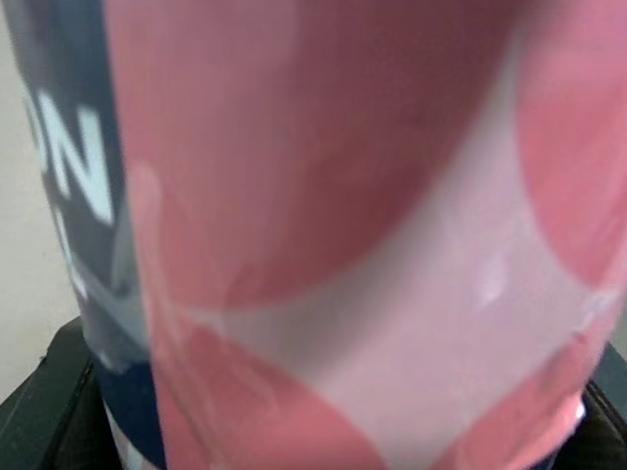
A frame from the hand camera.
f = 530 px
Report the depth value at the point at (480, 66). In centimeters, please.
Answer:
In camera coordinates, the point at (480, 66) has a depth of 4.7 cm.
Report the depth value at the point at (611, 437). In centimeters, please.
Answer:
In camera coordinates, the point at (611, 437) has a depth of 6.2 cm.
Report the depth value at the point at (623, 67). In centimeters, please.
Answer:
In camera coordinates, the point at (623, 67) has a depth of 5.0 cm.
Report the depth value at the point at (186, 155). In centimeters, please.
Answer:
In camera coordinates, the point at (186, 155) has a depth of 4.8 cm.
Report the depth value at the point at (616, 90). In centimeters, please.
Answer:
In camera coordinates, the point at (616, 90) has a depth of 5.1 cm.
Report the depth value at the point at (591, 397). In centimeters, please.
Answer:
In camera coordinates, the point at (591, 397) has a depth of 6.6 cm.
